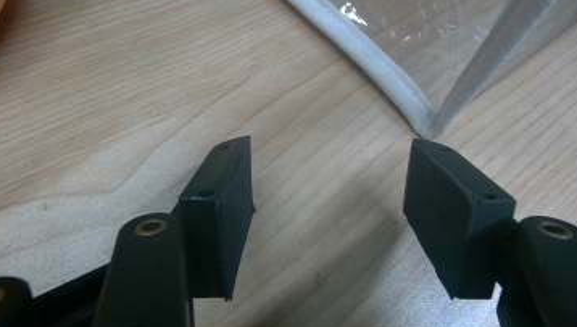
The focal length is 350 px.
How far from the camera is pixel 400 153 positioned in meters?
0.123

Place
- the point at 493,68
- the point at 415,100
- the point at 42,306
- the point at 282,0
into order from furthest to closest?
1. the point at 282,0
2. the point at 415,100
3. the point at 493,68
4. the point at 42,306

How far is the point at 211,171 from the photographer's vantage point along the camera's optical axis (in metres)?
0.079

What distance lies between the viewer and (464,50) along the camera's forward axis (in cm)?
14.7

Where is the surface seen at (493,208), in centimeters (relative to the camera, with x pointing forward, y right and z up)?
(6.6, 3.9, -0.9)

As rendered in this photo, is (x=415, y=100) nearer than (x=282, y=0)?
Yes

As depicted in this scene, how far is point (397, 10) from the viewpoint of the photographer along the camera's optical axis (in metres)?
0.153

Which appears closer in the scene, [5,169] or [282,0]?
[5,169]

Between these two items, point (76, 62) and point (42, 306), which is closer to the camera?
point (42, 306)

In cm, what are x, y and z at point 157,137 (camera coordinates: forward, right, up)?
(11.7, -4.4, 0.9)

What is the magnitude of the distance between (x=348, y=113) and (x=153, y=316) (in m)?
0.097

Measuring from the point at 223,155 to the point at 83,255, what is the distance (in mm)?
52

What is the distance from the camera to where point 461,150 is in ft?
0.414

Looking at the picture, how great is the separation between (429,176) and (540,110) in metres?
0.091

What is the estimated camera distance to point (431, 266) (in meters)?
0.109

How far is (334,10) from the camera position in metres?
0.139

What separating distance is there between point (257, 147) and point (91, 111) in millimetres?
57

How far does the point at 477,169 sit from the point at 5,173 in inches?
5.19

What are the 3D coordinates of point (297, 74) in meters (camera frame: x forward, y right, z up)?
(0.133, 0.003, 0.034)

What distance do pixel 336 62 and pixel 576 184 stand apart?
0.326 ft

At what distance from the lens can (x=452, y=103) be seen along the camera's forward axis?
112 millimetres

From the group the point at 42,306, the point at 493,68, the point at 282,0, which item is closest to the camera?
the point at 42,306

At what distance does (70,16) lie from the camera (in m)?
0.136
